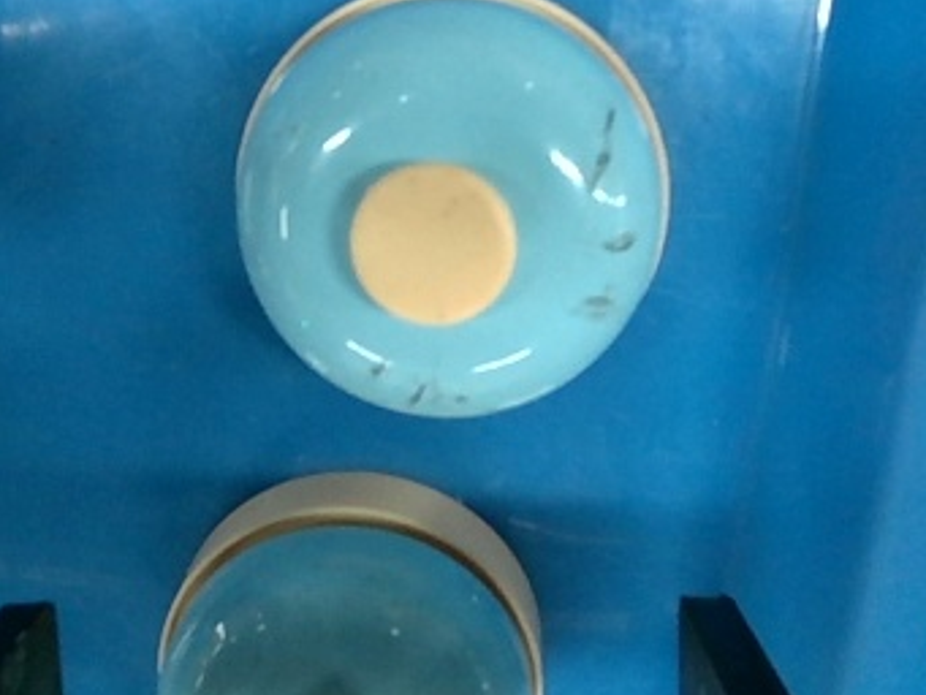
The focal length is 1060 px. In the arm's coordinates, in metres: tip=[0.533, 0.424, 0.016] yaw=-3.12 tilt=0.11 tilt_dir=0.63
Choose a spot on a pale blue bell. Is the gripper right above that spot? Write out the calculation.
Pale blue bell: at (354, 680)
Where the gripper would land: (368, 617)
Gap right in the image ≈ 0.000 m
Gap up in the image ≈ -0.001 m
Image right, in the arm's axes = (cos(yaw), sin(yaw)) = (cos(-3.12), sin(-3.12)) = (-1.000, -0.022)
Image up, in the arm's axes = (-sin(yaw), cos(yaw)) = (0.022, -1.000)
Move = gap right × image right + gap up × image up = 0.000 × (-1.000, -0.022) + (-0.001) × (0.022, -1.000) = (0.000, 0.001) m
Target = tip + move = (0.533, 0.424) + (0.000, 0.001) = (0.533, 0.425) m
Length of the move = √(0.000² + 0.001²) = 0.001 m
Lined up (within 0.02 m)? 0.001 < 0.02, so yes
